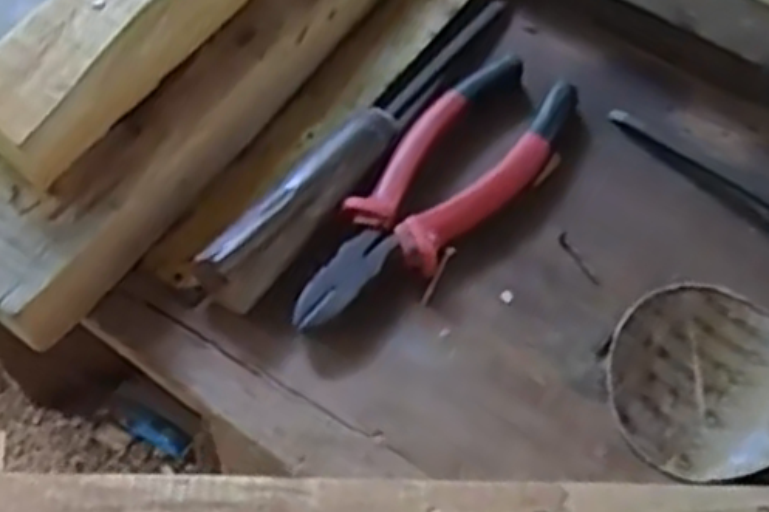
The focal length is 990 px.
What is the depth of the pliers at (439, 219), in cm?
48.1
